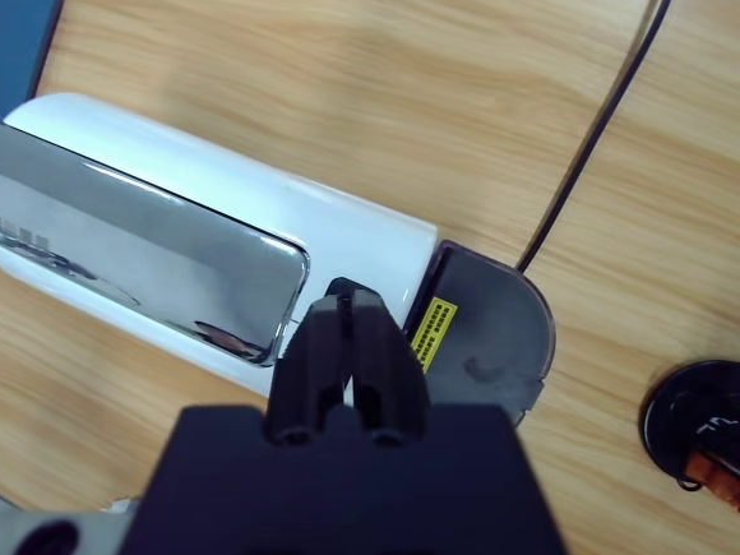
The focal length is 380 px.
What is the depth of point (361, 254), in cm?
14.0
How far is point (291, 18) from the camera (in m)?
0.33
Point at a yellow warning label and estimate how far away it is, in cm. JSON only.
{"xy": [440, 311], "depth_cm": 18.3}
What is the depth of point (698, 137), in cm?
29.2
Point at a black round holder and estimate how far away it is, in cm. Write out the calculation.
Position in the image: (698, 393)
Edge pixels: (658, 468), (718, 359)
Apparent span = √((718 − 658)² + (468 − 359)²) = 124 px
True span ≈ 10.5 cm
Depth = focal length × true span / apparent span = 380 × 10.5 / 124 = 32.2 cm
